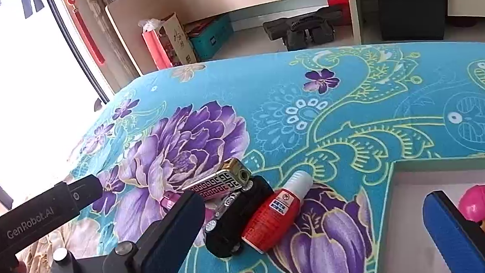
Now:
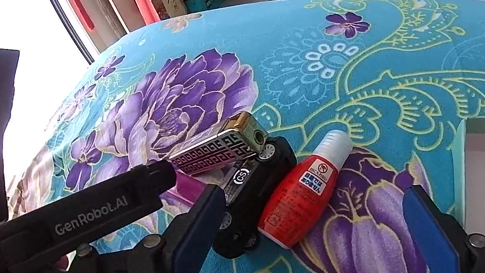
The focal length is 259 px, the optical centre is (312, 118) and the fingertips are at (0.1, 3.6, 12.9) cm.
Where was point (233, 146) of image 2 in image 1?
[226, 181]
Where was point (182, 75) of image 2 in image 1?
[190, 122]
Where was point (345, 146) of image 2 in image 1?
[307, 182]
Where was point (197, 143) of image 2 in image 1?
[202, 178]
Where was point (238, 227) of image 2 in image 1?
[226, 237]
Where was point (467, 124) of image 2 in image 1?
[395, 167]
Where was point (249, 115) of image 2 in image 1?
[237, 160]
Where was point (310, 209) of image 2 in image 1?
[277, 226]
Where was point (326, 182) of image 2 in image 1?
[288, 207]
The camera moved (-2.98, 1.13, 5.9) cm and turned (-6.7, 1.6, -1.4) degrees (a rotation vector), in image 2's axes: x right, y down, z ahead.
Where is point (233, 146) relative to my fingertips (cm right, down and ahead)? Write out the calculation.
In image 1: (226, 181)
Lens distortion: too large to triangulate
Depth by eye: about 13.2 cm
Right of the camera = (x - centre x) * depth / focal length = (233 - 312) * 13.2 / 259 = -4.0 cm
Down from the camera = (y - centre y) * depth / focal length = (146 - 118) * 13.2 / 259 = 1.4 cm
From the fingertips = (right, down, depth) - fingertips = (-4.0, 1.4, 13.2) - (0.1, 3.6, 12.9) = (-4.1, -2.2, 0.3) cm
If I closed now, would that point be between the fingertips? no
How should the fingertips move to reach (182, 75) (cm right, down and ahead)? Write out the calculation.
In image 1: (190, 122)
Lens distortion: too large to triangulate
Depth by eye: about 24.7 cm
Right of the camera: about -13.7 cm
Down from the camera: about -4.6 cm
From the fingertips = (right, down, depth) - fingertips = (-13.7, -4.6, 24.7) - (0.1, 3.6, 12.9) = (-13.8, -8.2, 11.8) cm
If I closed now, would that point be between the fingertips? no
